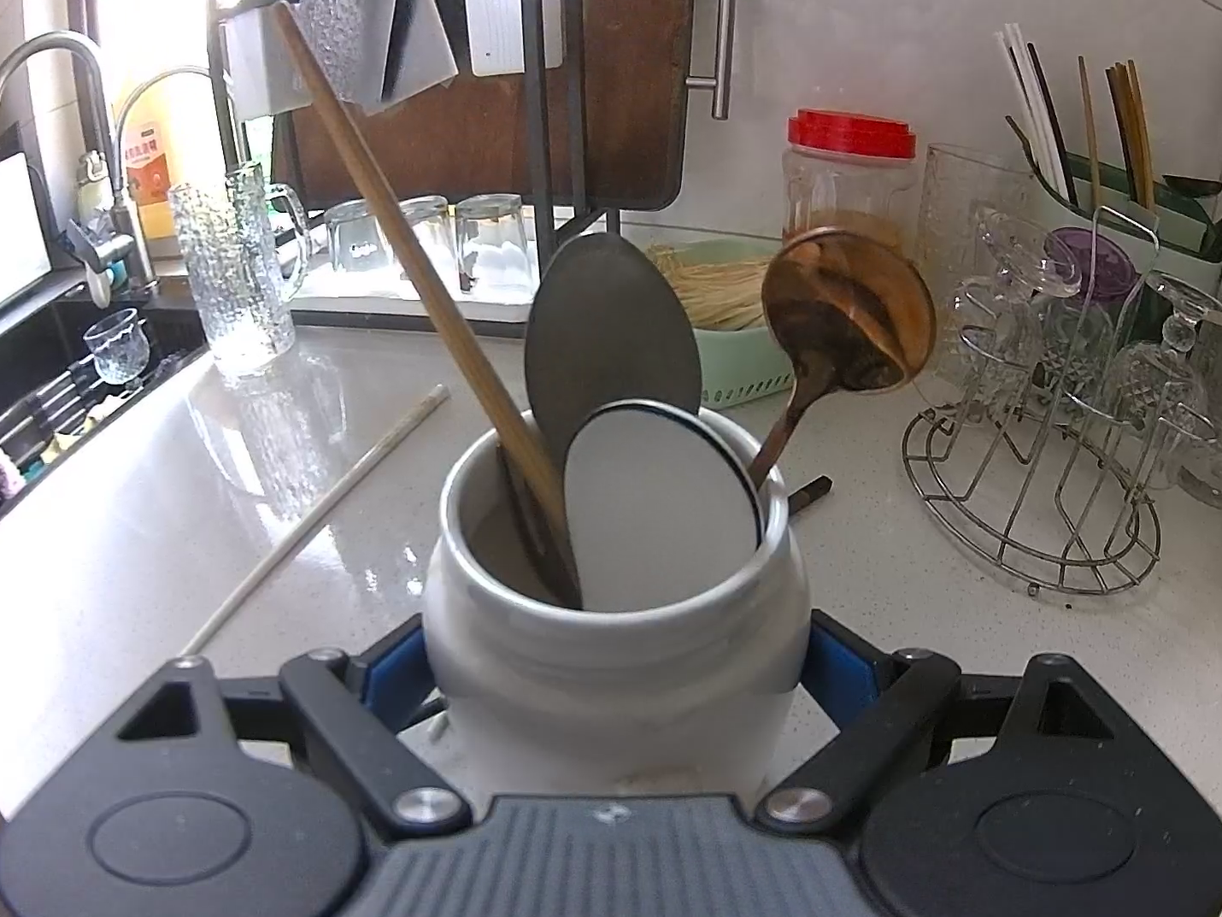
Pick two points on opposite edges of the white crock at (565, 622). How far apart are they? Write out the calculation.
True span ≈ 6.7 cm
Endpoints: (424, 603), (804, 656)
Apparent span = √((804 - 424)² + (656 - 603)²) = 384 px
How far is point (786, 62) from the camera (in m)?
0.41
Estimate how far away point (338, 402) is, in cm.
39.5
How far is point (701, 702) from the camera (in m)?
0.09
